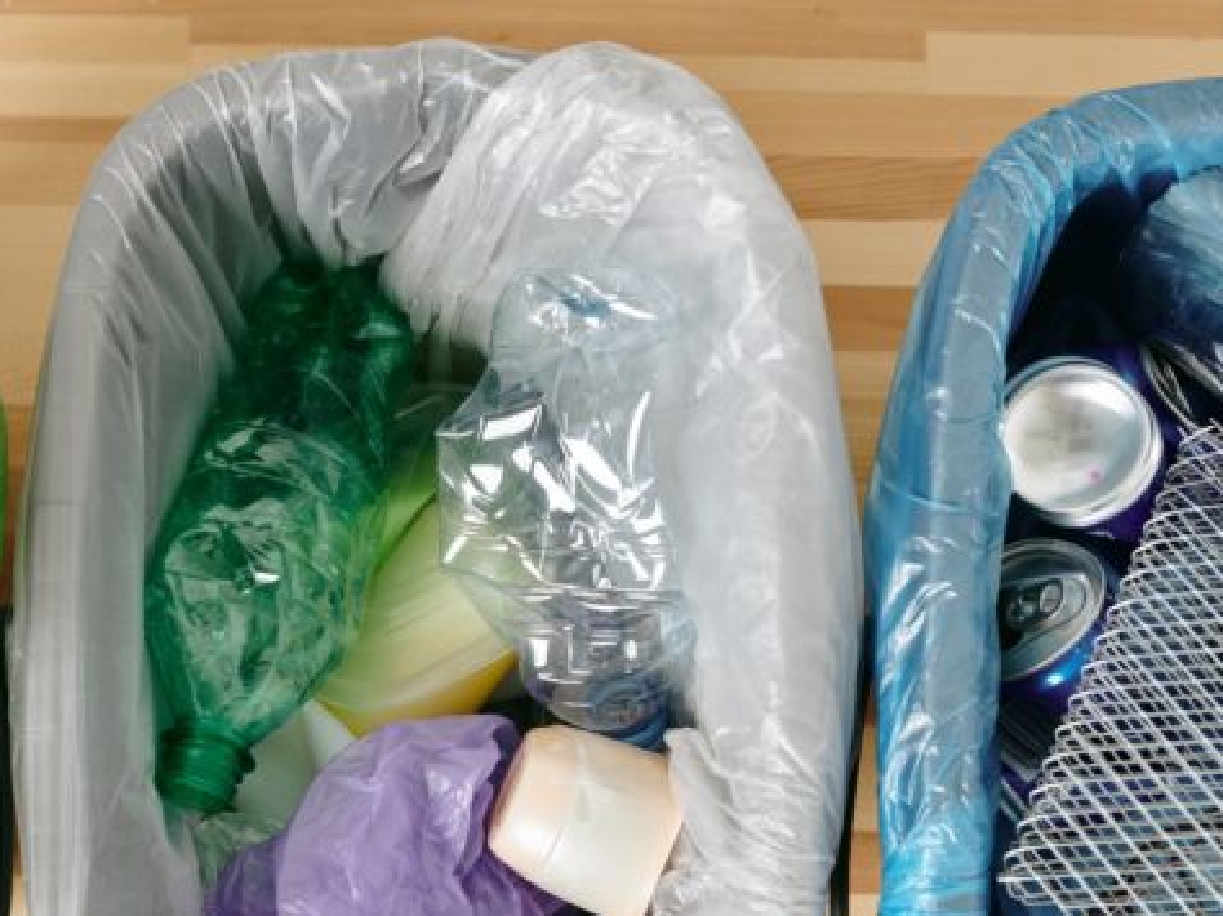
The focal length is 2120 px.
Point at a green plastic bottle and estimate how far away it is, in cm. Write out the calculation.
Pixel: (272, 525)
Edge pixels: (189, 808), (349, 272)
Size in pixels = sqrt((349 - 189)**2 + (808 - 272)**2) = 559 px
Actual size ~ 22.2 cm
Distance from the camera = focal length * actual size / size in pixels = 2120 * 22.2 / 559 = 84.2 cm
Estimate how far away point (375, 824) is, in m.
0.802
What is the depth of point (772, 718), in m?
0.757
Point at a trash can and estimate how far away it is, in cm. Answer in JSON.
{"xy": [744, 589], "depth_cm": 76.8}
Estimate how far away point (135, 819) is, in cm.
77.6
